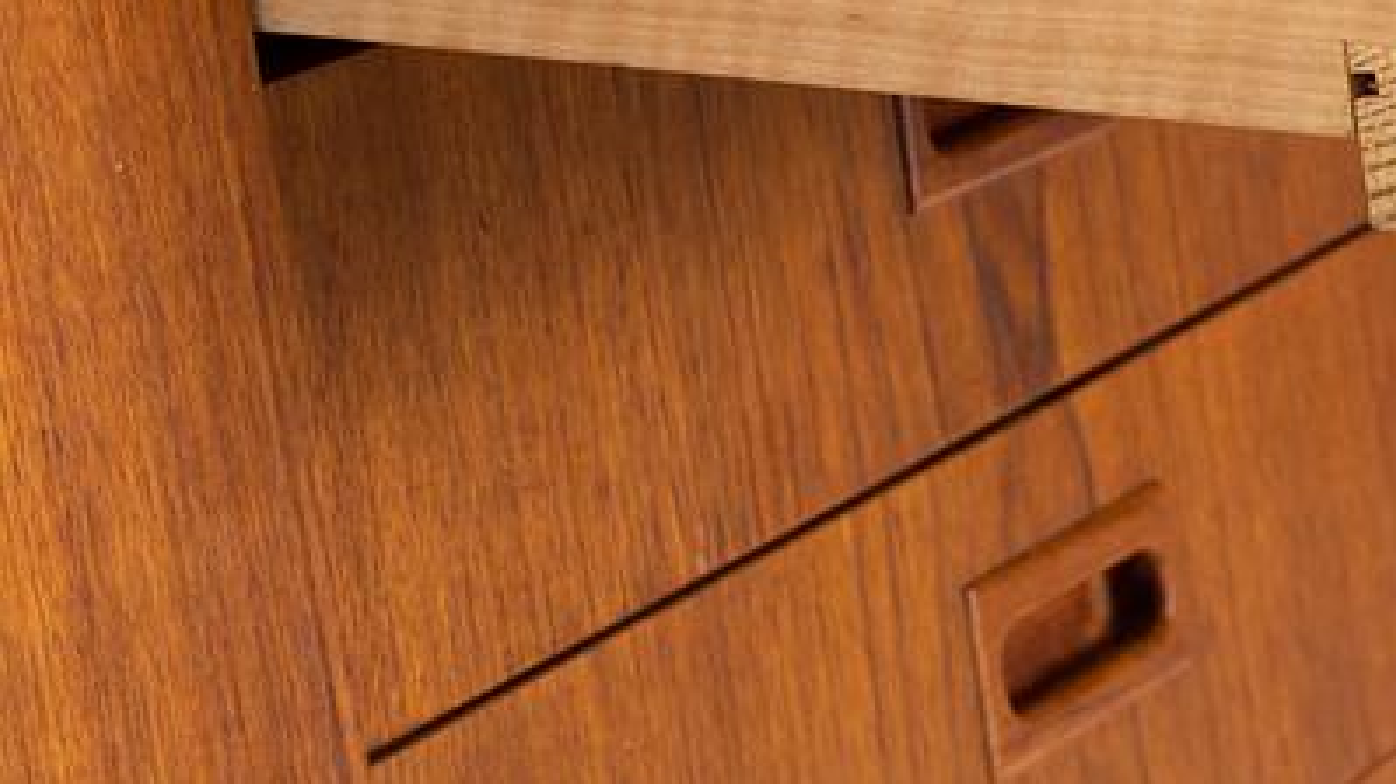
the recessed wooden handle at pixel (1075, 628) z-depth (feet) = 5.2
nearest pick (the surface at (355, 715), the surface at (1058, 677)) = surface at (355, 715)
range to the surface at (393, 593) (feet) = 4.5
the surface at (862, 554) depth value (feet) = 4.9
3D dist the recessed wooden handle at pixel (1075, 628) to the surface at (862, 554) (feet) = 0.4
measured distance the surface at (1058, 677) to the surface at (393, 593) (feet) = 0.8
